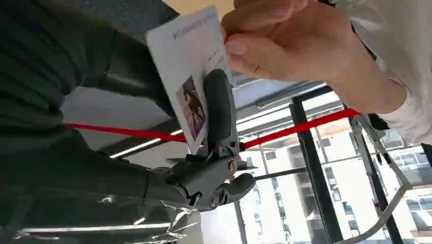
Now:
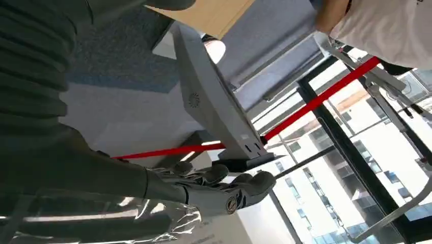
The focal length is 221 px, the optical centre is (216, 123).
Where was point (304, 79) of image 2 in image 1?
[299, 98]
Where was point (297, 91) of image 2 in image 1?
[288, 107]
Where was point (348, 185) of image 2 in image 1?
[307, 205]
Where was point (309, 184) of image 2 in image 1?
[273, 193]
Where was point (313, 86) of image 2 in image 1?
[304, 106]
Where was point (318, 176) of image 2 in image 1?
[283, 189]
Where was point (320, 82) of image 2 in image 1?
[313, 104]
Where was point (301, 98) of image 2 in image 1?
[290, 115]
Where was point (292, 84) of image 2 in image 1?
[287, 98]
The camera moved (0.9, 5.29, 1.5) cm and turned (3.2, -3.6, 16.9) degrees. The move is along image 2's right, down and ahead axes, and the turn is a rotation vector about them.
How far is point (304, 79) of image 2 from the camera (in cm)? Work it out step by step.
Match in image 1: (299, 98)
Lens distortion: small
Without the rotation = (299, 98) rotated by (-3.2, 3.6, -16.9) degrees = (305, 84)
Parallax in y = 84 - 79 = 5 px, too small to triangulate
Depth ~ 350.2 cm
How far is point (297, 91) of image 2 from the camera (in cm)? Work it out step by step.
Match in image 1: (288, 107)
Lens distortion: small
Without the rotation = (288, 107) rotated by (-3.2, 3.6, -16.9) degrees = (297, 96)
Parallax in y = 96 - 91 = 5 px, too small to triangulate
Depth ~ 361.6 cm
